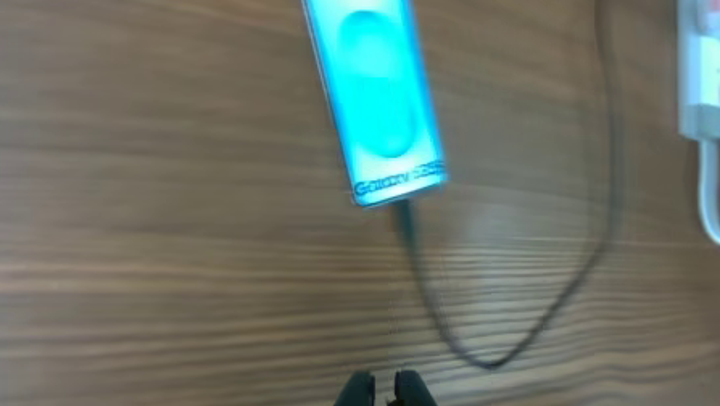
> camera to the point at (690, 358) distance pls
52.4 centimeters
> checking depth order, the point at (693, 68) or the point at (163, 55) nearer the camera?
the point at (163, 55)
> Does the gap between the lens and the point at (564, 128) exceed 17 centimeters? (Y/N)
Y
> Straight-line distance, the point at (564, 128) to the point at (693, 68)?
20.1 centimeters
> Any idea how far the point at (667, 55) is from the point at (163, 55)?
48.2 centimeters
